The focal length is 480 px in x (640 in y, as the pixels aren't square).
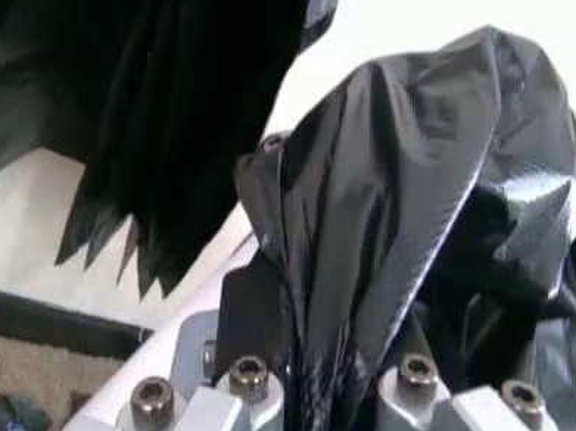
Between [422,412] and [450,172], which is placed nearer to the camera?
[422,412]

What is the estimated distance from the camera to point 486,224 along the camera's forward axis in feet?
0.39

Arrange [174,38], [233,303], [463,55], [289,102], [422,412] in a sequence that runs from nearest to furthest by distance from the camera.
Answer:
[422,412] → [233,303] → [463,55] → [174,38] → [289,102]

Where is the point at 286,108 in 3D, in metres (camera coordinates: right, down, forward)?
(-0.003, -0.077, 0.473)

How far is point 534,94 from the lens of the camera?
0.430ft

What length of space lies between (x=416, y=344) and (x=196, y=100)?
24.4 centimetres

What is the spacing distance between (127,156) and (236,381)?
0.845ft

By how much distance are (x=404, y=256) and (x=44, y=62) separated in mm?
259

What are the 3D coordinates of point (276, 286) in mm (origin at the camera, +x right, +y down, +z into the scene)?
(-3, 12, 110)

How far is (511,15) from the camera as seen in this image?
0.50 metres

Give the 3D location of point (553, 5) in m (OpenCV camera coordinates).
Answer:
(0.267, -0.158, 0.507)

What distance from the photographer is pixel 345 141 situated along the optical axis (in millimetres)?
117

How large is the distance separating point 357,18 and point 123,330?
389 millimetres

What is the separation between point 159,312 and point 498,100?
53.4cm

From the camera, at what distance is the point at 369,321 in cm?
9.8

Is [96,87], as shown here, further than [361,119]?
Yes

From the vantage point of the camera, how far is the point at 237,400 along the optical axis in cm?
7.6

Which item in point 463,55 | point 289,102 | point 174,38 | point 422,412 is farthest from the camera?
point 289,102

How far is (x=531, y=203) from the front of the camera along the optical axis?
0.393 feet

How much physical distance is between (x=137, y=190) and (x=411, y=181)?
275mm

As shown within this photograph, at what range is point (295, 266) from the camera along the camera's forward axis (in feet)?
0.36

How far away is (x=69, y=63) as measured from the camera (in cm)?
29.2

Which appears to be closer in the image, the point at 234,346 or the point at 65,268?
the point at 234,346
